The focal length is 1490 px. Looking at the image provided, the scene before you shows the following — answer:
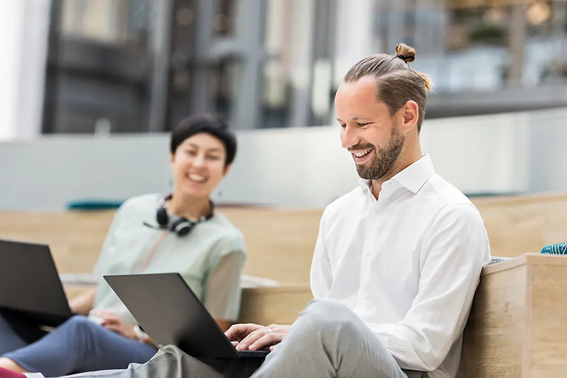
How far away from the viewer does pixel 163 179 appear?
26.3ft

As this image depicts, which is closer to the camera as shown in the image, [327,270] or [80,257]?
[327,270]

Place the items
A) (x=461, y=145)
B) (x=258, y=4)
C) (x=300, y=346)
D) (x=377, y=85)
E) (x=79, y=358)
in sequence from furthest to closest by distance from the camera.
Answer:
(x=258, y=4)
(x=461, y=145)
(x=79, y=358)
(x=377, y=85)
(x=300, y=346)

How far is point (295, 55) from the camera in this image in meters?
9.91

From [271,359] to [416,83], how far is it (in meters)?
0.95

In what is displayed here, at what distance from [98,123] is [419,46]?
2.58 metres

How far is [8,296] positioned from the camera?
480 centimetres

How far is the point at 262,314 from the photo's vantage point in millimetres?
4994

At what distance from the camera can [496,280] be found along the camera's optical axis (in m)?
2.86

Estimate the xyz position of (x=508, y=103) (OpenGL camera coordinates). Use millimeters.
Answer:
(1723, 652, -11389)

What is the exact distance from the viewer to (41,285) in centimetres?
464

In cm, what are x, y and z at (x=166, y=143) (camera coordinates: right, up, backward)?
(-64, 25, -815)

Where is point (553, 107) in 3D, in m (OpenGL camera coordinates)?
(1.97, 0.59, -10.82)

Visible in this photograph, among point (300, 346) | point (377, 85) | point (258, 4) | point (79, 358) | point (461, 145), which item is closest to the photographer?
point (300, 346)

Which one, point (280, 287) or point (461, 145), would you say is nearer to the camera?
point (280, 287)

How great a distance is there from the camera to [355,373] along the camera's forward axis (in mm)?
2668

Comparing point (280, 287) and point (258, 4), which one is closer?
point (280, 287)

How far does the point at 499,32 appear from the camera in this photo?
12037mm

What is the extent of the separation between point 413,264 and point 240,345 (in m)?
0.40

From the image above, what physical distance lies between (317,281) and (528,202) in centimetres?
222

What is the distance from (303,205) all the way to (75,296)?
5.89ft

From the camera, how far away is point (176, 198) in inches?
213

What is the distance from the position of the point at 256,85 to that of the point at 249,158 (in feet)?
7.18
